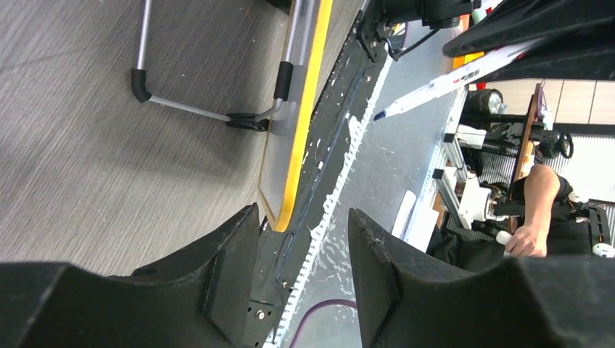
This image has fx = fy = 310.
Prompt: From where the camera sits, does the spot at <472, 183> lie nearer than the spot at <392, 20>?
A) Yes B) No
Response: B) No

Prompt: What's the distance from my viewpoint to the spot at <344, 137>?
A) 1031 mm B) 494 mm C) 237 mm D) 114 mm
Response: B) 494 mm

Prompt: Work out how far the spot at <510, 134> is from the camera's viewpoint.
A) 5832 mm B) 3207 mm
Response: B) 3207 mm

